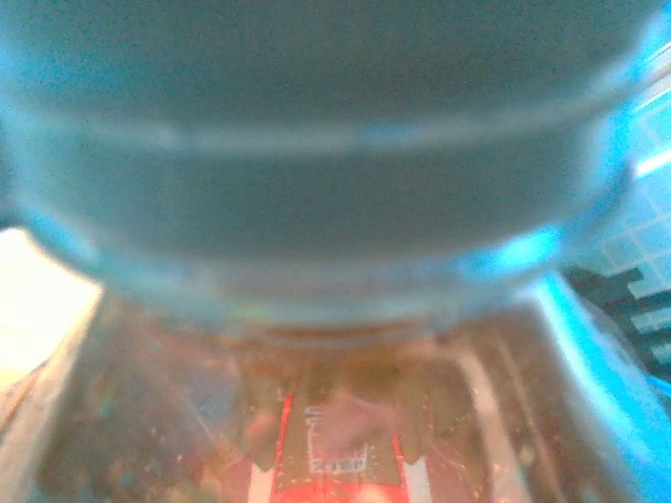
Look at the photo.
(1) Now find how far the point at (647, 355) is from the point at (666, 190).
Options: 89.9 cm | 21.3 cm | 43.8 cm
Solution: 21.3 cm
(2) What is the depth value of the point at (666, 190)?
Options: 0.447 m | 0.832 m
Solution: 0.447 m
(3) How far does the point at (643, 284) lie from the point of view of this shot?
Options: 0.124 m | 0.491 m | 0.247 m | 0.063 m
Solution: 0.491 m
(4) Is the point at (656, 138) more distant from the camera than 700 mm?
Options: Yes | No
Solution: No
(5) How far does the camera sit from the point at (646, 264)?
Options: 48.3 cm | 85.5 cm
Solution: 48.3 cm
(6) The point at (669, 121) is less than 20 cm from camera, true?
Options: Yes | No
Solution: No
